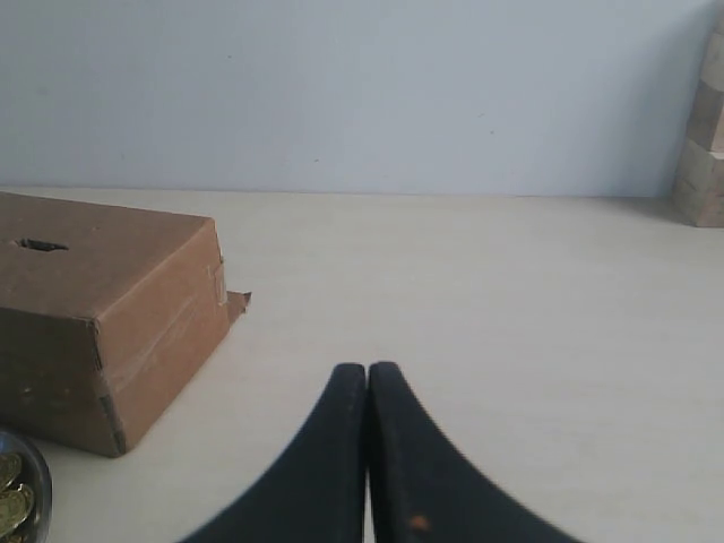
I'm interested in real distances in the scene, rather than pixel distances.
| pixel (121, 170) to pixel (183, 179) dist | 8.1 cm. |
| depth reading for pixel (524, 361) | 41.9 cm. |
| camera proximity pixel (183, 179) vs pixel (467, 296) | Pixel (467, 296). |
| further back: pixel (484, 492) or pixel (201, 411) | Pixel (201, 411). |
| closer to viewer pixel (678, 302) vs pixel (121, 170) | Pixel (678, 302). |
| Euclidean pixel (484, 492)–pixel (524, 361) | 36.8 cm. |
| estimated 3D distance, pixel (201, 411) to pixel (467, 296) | 24.3 cm. |
